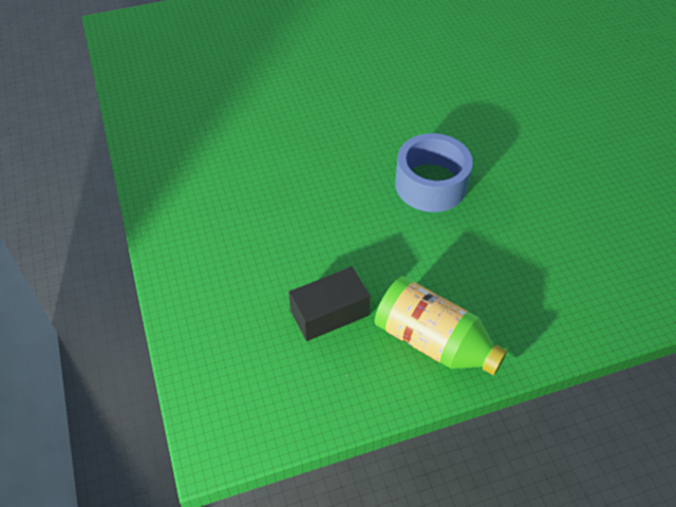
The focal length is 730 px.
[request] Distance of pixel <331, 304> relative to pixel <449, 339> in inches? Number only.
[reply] 5.4
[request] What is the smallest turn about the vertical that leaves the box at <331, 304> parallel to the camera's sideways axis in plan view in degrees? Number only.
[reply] 26
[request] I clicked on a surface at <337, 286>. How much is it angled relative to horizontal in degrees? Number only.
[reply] 0
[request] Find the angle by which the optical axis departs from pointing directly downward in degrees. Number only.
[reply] 37
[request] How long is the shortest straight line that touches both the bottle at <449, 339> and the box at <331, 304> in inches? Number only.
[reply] 0.7
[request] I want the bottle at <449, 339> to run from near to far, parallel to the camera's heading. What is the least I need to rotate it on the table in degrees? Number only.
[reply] 55
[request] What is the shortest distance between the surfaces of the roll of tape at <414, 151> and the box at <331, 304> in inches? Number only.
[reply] 6.0
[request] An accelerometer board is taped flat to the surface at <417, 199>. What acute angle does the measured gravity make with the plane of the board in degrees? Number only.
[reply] 0
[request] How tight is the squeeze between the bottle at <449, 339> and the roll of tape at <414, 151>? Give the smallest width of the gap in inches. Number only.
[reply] 5.6
